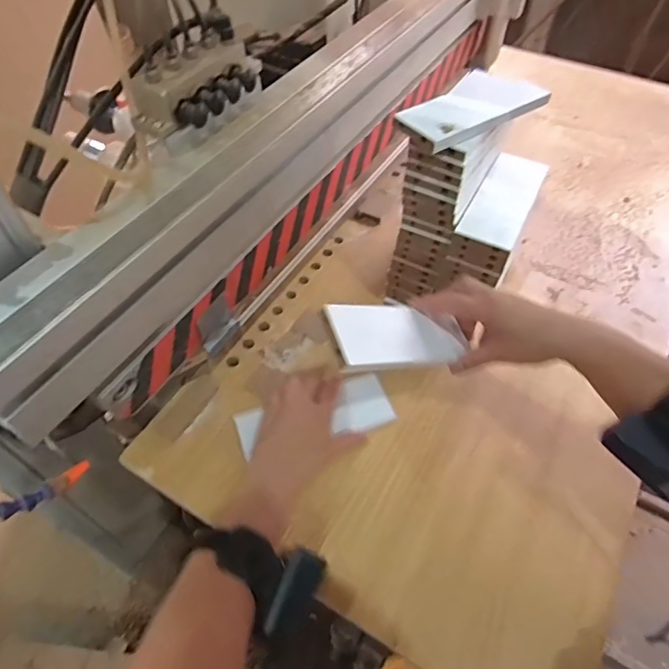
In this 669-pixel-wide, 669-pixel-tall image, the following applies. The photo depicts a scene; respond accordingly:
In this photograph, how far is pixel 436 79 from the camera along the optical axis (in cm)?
82.8

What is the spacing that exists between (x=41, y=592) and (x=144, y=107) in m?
1.276

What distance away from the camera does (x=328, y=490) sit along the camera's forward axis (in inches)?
19.73

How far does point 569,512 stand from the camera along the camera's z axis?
504 millimetres

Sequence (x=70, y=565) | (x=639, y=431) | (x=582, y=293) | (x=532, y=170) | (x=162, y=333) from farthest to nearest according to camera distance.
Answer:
1. (x=70, y=565)
2. (x=582, y=293)
3. (x=532, y=170)
4. (x=162, y=333)
5. (x=639, y=431)

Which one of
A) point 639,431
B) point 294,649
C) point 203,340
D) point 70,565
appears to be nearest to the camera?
point 639,431

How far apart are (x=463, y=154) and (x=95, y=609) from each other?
1.442 metres

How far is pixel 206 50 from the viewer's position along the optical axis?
459mm

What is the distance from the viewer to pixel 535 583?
1.534 feet

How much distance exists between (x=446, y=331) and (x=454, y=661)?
0.294 meters

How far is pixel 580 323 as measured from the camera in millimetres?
422

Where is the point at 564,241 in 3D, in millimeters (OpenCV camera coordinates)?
(340, -138, 735)

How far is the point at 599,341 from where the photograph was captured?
0.416m

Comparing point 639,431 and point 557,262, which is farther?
point 557,262

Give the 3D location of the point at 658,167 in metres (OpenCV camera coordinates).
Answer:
(0.559, -0.289, 0.859)

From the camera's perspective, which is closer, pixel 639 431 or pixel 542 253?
pixel 639 431

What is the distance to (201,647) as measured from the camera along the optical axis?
0.339 m

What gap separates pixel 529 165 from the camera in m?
0.588

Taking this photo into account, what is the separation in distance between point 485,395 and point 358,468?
0.595 feet

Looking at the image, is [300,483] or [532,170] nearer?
[300,483]

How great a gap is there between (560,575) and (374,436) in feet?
0.706

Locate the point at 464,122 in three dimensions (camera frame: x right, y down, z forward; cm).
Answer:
(12.3, -20.0, 46.7)

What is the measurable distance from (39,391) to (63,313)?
2.69 inches
